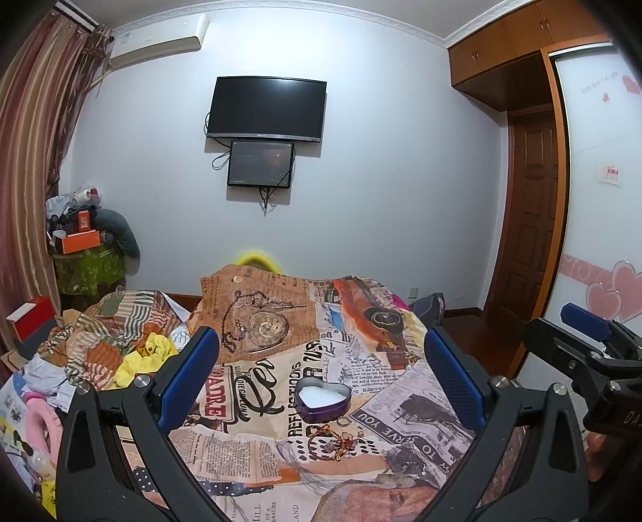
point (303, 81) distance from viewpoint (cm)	129.8
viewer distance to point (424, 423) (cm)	31.8
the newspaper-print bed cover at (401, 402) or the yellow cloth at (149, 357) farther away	yellow cloth
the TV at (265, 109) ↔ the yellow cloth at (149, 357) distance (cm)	145.2
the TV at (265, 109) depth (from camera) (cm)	131.1
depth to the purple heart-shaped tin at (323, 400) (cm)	37.9
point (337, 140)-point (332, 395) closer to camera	point (332, 395)
